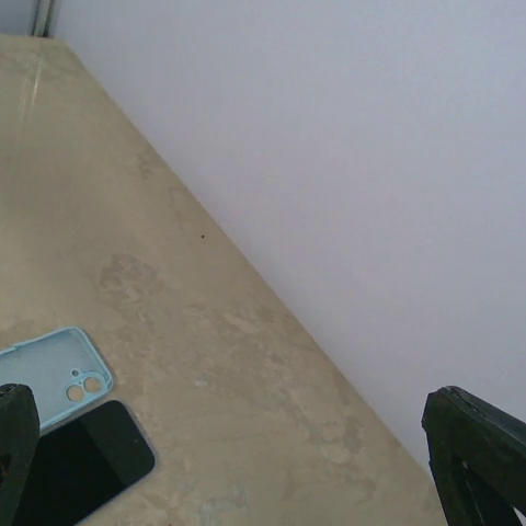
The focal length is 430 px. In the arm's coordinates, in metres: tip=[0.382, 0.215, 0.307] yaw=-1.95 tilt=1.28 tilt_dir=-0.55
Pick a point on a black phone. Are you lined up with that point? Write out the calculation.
Black phone: at (79, 464)
Spot straight below the gripper: below the image
Gap right in the image ~ 0.024 m
Gap up in the image ~ 0.078 m
Image right, in the arm's axes = (cos(yaw), sin(yaw)) = (cos(-1.95), sin(-1.95)) = (-0.370, -0.929)
Image up, in the arm's axes = (-sin(yaw), cos(yaw)) = (0.929, -0.370)
Move = gap right * image right + gap up * image up = 0.024 * (-0.370, -0.929) + 0.078 * (0.929, -0.370) = (0.064, -0.051) m
Target = tip + move = (0.382, 0.215) + (0.064, -0.051) = (0.446, 0.164) m
Distance to move = sqrt(0.064**2 + (-0.051)**2) = 0.082 m
Lined up (within 0.02 m)? 0.082 >= 0.02, so no
